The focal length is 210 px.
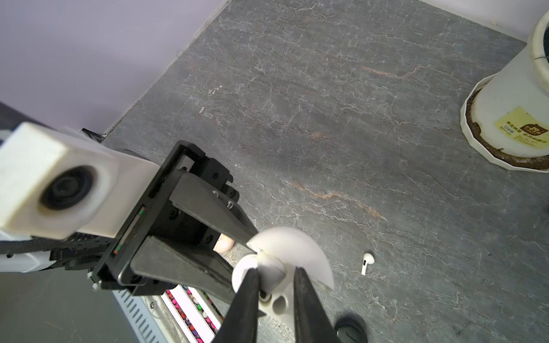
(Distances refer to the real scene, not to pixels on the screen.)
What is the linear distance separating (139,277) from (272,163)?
30.0 centimetres

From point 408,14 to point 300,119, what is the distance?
315 millimetres

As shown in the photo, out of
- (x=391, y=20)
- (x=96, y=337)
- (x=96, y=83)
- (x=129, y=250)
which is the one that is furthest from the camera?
(x=96, y=83)

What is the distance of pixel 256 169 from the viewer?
414mm

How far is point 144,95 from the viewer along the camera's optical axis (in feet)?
1.713

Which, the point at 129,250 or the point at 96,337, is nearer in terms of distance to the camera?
the point at 129,250

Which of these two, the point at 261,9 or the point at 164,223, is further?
the point at 261,9

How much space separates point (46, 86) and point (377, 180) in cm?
66.7

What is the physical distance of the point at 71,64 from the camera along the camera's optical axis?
41.7cm

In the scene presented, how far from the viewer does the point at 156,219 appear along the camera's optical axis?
0.127 metres

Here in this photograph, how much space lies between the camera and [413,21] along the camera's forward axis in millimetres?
425

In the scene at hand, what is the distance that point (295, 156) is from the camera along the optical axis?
15.92 inches

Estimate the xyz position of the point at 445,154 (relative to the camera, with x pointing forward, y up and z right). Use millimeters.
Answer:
(353, 27, 292)

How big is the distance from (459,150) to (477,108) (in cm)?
6.9

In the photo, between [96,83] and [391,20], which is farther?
[96,83]

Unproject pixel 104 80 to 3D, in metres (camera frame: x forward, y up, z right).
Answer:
(0.473, 0.199, -0.397)

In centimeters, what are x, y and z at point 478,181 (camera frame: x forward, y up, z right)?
(33.4, -1.5, 32.8)

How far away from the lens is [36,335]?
16.35 inches

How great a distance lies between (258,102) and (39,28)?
41.1 cm

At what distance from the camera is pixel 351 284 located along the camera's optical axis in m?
0.336

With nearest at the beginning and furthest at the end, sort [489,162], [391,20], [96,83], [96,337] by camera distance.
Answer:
[489,162] → [96,337] → [391,20] → [96,83]

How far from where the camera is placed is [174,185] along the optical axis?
0.439ft

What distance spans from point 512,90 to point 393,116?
0.148 metres
